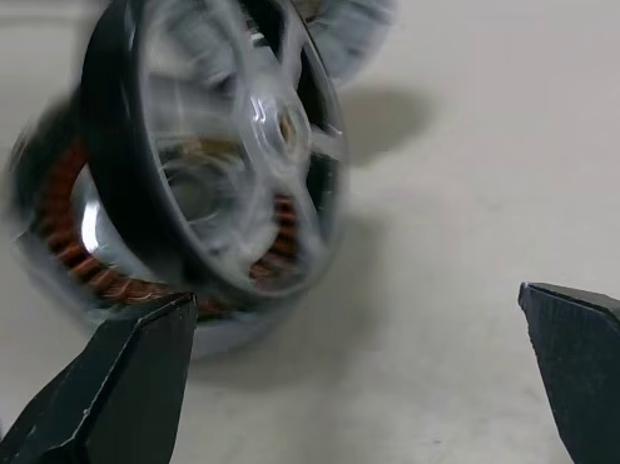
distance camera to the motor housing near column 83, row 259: 0.140 m.
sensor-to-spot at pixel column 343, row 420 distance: 0.143 m.
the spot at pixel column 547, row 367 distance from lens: 0.092 m.
